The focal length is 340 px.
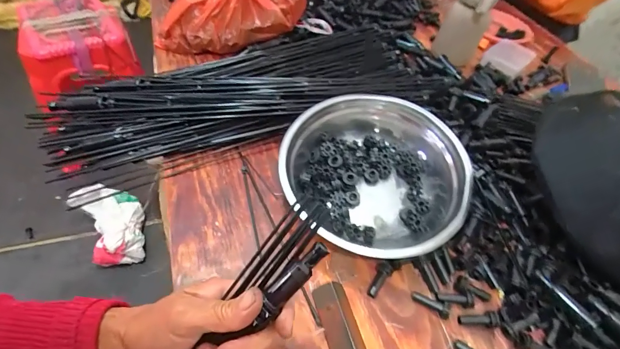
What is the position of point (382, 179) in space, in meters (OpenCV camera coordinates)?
(0.097, 0.006, 0.458)

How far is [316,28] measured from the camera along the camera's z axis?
62.7 centimetres

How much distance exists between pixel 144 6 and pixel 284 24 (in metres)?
1.553

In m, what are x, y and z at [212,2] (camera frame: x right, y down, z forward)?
(-0.170, -0.299, 0.598)

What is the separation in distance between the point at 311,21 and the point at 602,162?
509 mm

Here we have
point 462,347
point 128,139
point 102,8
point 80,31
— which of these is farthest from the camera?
point 102,8

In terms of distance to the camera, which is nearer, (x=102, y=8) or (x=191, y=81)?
(x=191, y=81)

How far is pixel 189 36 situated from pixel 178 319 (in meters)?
0.511

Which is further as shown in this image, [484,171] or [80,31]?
[80,31]

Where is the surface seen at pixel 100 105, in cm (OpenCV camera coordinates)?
(-26.6, -8.8, 43.6)

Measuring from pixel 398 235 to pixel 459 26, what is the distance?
18.70 inches

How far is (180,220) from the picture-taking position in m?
0.409

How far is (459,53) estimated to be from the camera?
0.691 metres

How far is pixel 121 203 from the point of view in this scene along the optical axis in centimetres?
114.4

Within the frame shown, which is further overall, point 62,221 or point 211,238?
point 62,221

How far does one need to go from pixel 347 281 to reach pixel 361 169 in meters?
0.150

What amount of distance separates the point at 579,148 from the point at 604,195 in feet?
0.201

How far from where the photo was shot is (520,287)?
371mm

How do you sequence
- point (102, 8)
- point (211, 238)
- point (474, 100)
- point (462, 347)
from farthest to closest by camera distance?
1. point (102, 8)
2. point (474, 100)
3. point (211, 238)
4. point (462, 347)

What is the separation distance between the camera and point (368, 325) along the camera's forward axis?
1.141ft

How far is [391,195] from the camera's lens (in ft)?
1.476

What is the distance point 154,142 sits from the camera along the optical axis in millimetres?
453

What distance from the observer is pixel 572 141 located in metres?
0.418
